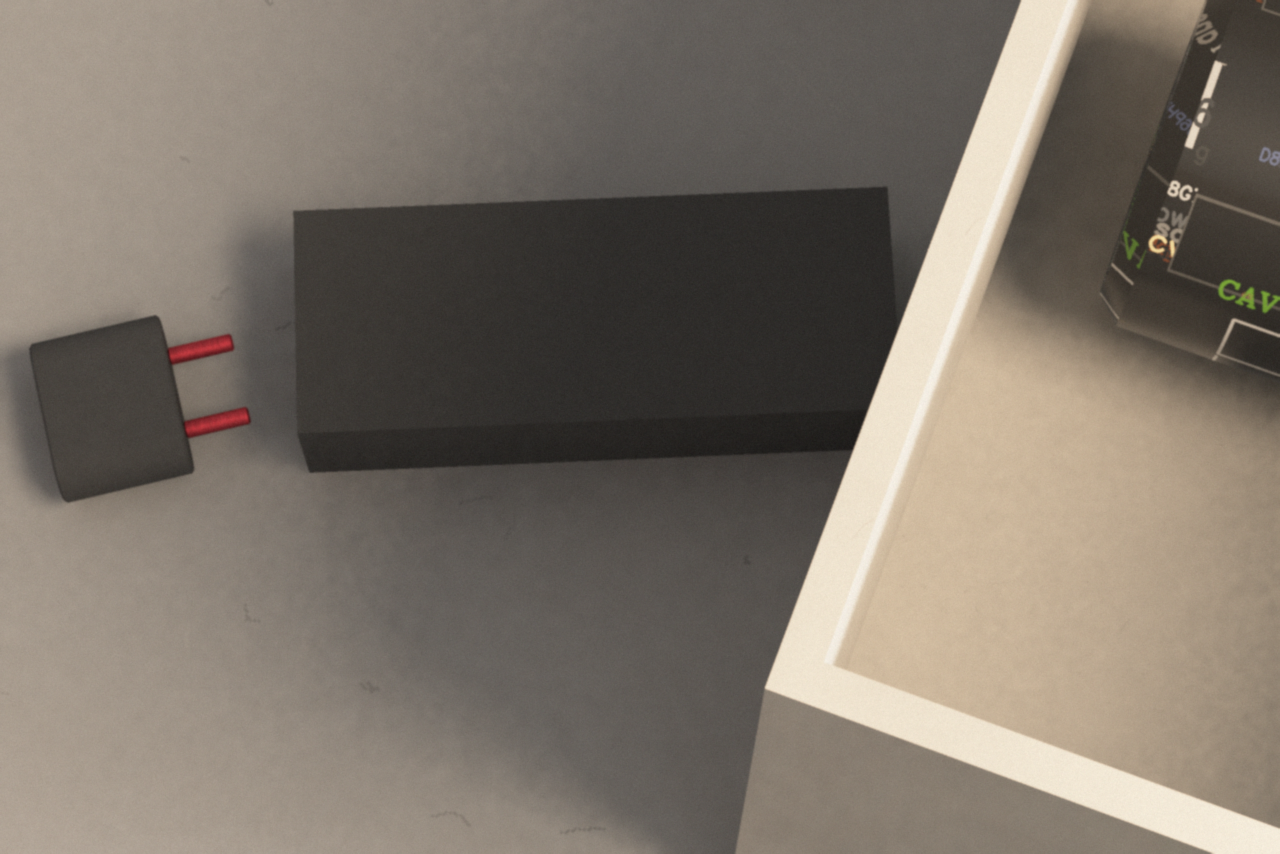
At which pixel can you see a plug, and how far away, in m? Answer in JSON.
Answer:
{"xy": [120, 406], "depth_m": 0.828}

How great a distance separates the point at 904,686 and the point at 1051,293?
105mm

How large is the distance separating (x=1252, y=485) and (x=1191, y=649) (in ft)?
0.143

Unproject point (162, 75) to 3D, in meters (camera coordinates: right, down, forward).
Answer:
(-0.119, -0.088, 0.872)

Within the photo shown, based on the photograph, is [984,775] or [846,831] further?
[846,831]

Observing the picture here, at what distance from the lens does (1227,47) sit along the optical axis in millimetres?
777

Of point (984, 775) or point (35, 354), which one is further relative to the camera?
point (35, 354)

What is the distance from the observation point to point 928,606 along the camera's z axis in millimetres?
830

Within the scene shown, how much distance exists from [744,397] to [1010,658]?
0.090m

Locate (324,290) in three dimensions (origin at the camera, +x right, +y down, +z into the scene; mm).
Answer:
(-74, -32, 821)

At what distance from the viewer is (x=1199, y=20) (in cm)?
79.9

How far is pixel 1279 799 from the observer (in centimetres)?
81.7

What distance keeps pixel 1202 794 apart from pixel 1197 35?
0.582ft

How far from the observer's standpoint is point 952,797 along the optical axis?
629mm

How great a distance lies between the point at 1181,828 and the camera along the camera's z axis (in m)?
0.596

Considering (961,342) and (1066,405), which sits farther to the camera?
(1066,405)

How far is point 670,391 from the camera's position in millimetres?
814

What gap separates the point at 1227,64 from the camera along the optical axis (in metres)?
0.775
